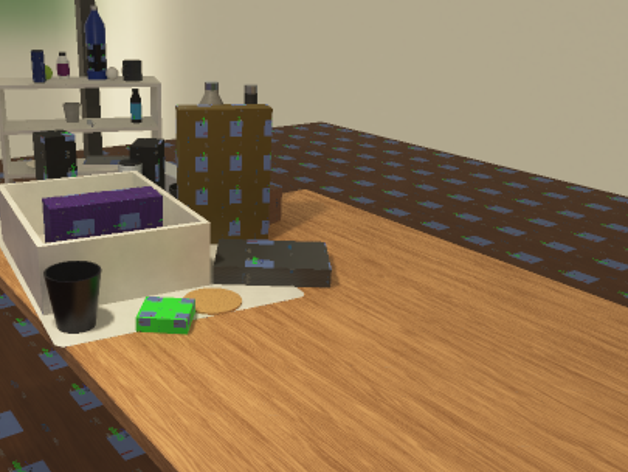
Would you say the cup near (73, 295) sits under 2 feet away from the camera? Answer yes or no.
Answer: No
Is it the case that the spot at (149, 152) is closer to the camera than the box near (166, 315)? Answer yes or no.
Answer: No
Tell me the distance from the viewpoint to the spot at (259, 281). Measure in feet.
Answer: About 4.2 feet
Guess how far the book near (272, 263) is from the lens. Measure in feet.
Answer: About 4.2 feet
